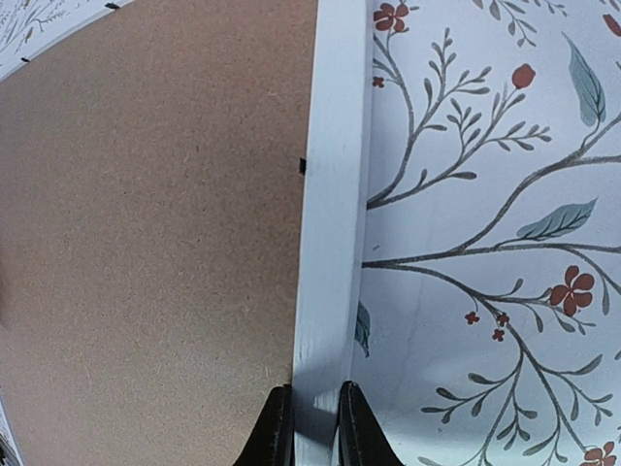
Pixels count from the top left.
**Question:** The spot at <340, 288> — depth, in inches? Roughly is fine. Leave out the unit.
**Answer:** 4

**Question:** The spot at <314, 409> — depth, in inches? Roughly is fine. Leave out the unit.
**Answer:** 4

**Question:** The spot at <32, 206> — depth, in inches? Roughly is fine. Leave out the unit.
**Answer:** 6

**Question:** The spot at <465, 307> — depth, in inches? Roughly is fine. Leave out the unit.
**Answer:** 4

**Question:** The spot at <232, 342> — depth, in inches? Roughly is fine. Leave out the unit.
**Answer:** 4

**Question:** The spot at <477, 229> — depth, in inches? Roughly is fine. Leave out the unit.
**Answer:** 3

